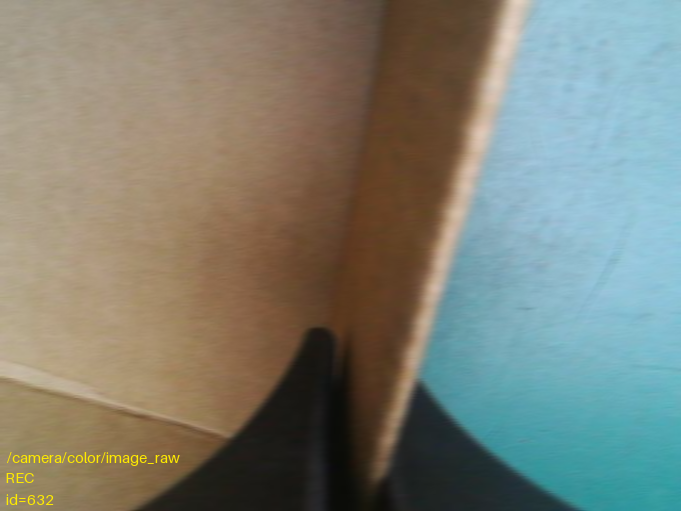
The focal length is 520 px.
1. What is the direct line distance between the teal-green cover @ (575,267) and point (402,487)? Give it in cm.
17.2 centimetres
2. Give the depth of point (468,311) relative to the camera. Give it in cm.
21.5 centimetres
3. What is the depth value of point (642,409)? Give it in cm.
21.8 centimetres
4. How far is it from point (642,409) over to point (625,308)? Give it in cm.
4.4 centimetres
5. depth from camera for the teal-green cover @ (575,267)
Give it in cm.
21.1 centimetres
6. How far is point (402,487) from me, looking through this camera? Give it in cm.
6.4 centimetres
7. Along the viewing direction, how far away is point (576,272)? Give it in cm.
21.2 centimetres
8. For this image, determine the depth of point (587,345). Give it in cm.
21.5 centimetres
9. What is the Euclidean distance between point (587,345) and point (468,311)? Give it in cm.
5.0 centimetres
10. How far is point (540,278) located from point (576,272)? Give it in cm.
1.4 centimetres
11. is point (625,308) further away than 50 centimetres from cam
no
